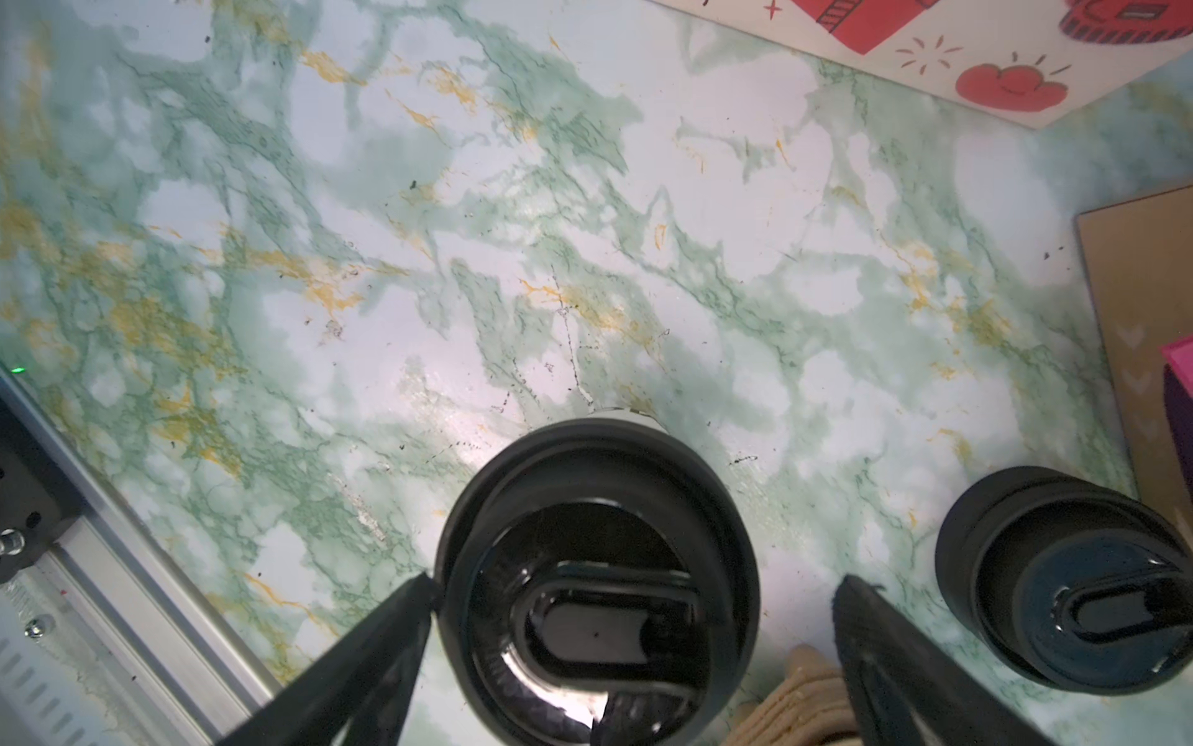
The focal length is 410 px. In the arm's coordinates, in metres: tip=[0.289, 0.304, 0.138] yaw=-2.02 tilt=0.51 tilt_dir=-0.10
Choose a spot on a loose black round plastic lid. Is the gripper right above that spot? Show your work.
Loose black round plastic lid: pixel (1058, 582)
Spot straight below the gripper: (669, 467)
Error right in the image: about 0.145 m
Error up in the image: about -0.025 m
Image right, in the arm's axes = (cos(yaw), sin(yaw)) = (cos(-2.02), sin(-2.02)) = (-0.434, -0.901)
Image up, in the arm's axes = (-sin(yaw), cos(yaw)) = (0.901, -0.434)
Move = error right * image right + error up * image up = 0.145 * (-0.434, -0.901) + (-0.025) * (0.901, -0.434) = (-0.085, -0.120) m
New position = tip + move = (0.289, 0.304) + (-0.085, -0.120) = (0.204, 0.184) m
Distance to move = sqrt((-0.085)^2 + (-0.120)^2) = 0.147 m
Lined up (within 0.02 m)? 0.147 >= 0.02, so no
